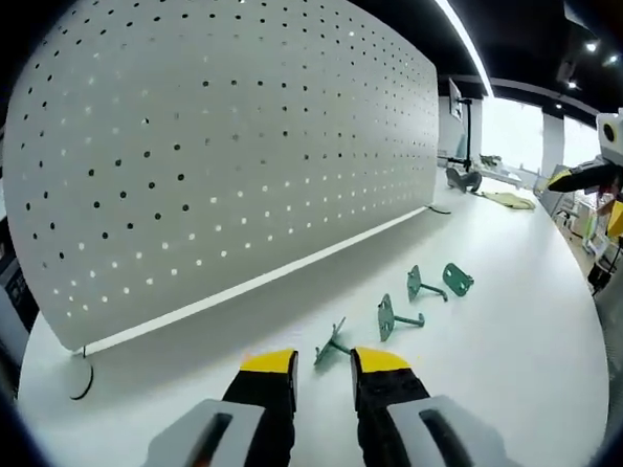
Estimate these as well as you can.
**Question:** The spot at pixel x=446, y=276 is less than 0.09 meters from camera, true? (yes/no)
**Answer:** no

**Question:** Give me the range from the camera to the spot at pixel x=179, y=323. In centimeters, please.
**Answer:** 17.1 centimeters

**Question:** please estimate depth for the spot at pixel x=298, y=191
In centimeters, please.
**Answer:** 23.2 centimeters

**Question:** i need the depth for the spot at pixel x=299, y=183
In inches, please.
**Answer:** 9.0 inches

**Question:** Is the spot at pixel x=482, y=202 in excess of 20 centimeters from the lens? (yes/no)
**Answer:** yes

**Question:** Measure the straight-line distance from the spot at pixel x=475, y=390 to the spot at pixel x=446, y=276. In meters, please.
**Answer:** 0.140 meters

